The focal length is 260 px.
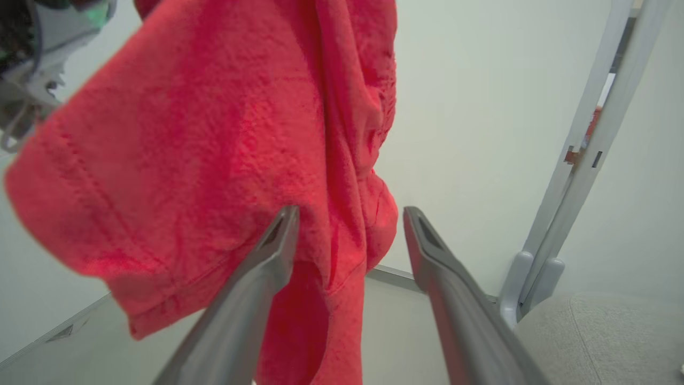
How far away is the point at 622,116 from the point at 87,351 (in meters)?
1.243

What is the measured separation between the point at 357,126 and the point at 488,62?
1.774 ft

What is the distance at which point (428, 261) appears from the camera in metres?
0.081

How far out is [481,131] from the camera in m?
0.566

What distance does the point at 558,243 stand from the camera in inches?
23.21

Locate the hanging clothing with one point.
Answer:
[214, 149]

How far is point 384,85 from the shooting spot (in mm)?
130

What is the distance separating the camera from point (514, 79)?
512 mm

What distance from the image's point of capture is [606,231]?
545mm

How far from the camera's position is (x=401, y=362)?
0.598 meters

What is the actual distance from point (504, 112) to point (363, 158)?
0.542 meters

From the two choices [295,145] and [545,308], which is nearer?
[295,145]

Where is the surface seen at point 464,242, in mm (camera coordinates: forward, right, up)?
(670, 313, -129)

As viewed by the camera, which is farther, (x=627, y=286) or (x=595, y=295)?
(x=627, y=286)

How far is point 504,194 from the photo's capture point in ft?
1.952

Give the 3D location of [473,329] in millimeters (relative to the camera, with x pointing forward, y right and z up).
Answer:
(60, 31, -32)

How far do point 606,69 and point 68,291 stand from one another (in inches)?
46.25

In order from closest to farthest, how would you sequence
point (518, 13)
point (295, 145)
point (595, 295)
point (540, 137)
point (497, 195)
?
1. point (295, 145)
2. point (595, 295)
3. point (518, 13)
4. point (540, 137)
5. point (497, 195)
